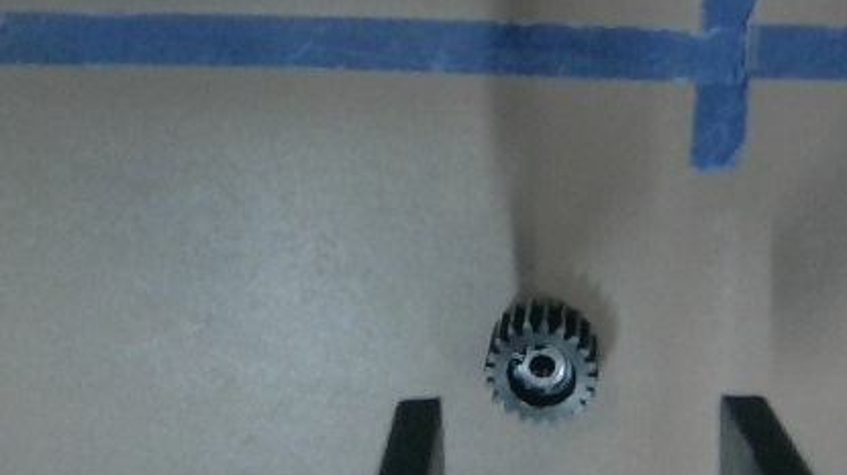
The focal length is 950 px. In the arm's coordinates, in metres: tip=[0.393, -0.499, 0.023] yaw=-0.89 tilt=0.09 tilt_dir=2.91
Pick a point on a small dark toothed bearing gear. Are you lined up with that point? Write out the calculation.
Small dark toothed bearing gear: pixel (539, 365)
Going straight down, the gripper lands at: (580, 386)
Error right in the picture ≈ -0.007 m
Error up in the picture ≈ 0.003 m
Picture right, in the arm's axes = (cos(yaw), sin(yaw)) = (cos(-0.89), sin(-0.89)) = (0.629, -0.777)
Picture up, in the arm's axes = (-sin(yaw), cos(yaw)) = (0.777, 0.629)
Move = error right × picture right + error up × picture up = -0.007 × (0.629, -0.777) + 0.003 × (0.777, 0.629) = (-0.002, 0.007) m
Goal = tip + move = (0.393, -0.499) + (-0.002, 0.007) = (0.391, -0.492) m
Distance to move = √((-0.002)² + 0.007²) = 0.007 m
Lined up (within 0.02 m)? 0.007 < 0.02, so yes
